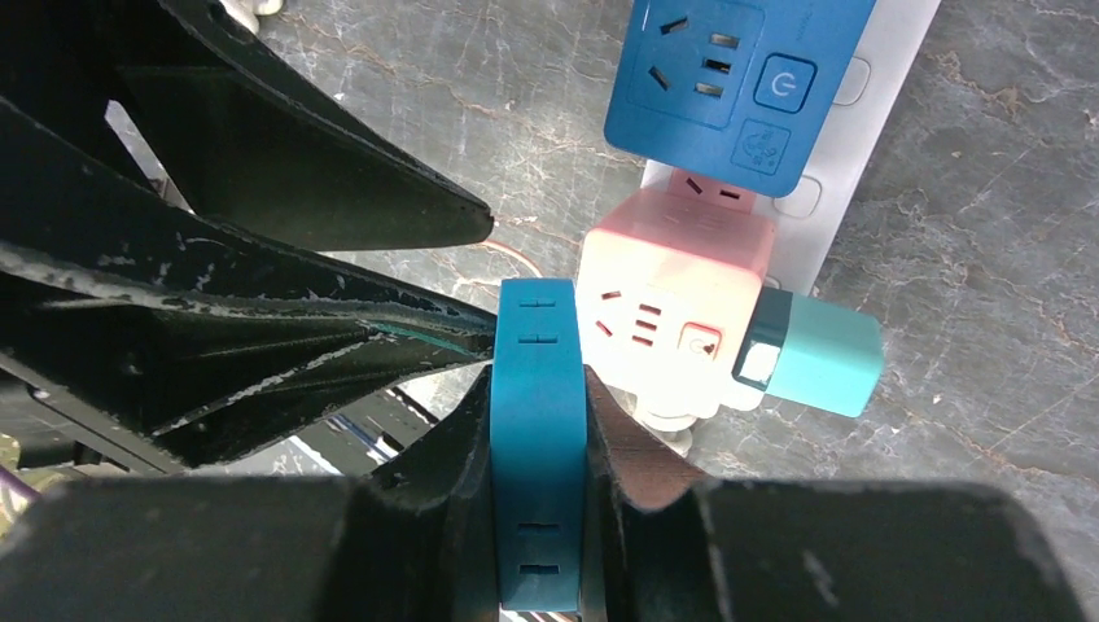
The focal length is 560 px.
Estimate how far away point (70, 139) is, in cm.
10.3
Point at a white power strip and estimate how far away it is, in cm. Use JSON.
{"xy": [806, 213], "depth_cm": 21.4}
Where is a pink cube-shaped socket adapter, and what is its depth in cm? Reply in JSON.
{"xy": [677, 252], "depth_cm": 17.9}
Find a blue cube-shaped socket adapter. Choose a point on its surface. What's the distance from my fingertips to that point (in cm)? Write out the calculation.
Where the fingertips would meet: at (540, 376), depth ≈ 15.0 cm
Blue cube-shaped socket adapter: at (535, 394), depth ≈ 9.6 cm
Ahead = object depth − fingertip depth = 9.6 − 15.0 = -5.4 cm
Right of the fingertips ≈ 0.0 cm
Down from the fingertips ≈ -0.3 cm
Straight-line distance = √(ahead² + right² + down²) = √((-5.4)² + 0.0² + (-0.3)²) = 5.4 cm
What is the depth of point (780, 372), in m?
0.19
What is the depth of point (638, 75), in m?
0.16
